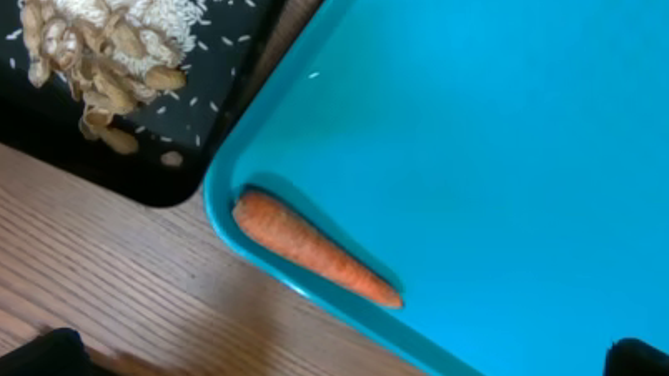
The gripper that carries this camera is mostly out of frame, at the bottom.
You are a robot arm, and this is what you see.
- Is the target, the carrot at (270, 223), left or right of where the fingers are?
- Left
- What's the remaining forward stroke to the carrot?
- 8.0 inches
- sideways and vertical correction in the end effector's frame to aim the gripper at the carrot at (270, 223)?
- Left: 1.8 inches, down: 3.9 inches
